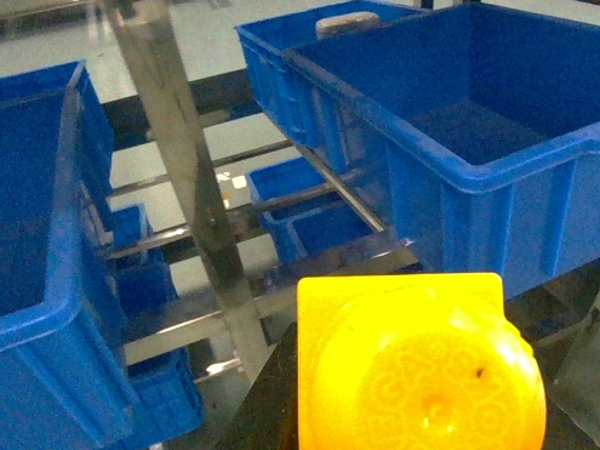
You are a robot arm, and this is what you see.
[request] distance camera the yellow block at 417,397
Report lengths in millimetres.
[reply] Estimated at 60 millimetres.
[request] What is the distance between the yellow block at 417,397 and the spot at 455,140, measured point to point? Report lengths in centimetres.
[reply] Roughly 77.2 centimetres in a straight line.
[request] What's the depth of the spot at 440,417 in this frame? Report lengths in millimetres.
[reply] Looks like 60 millimetres.
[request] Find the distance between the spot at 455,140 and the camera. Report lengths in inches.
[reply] About 30.6 inches from the camera.
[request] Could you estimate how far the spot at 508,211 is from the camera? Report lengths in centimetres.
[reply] The depth is 39.2 centimetres.
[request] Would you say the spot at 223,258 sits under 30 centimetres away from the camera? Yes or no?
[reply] No
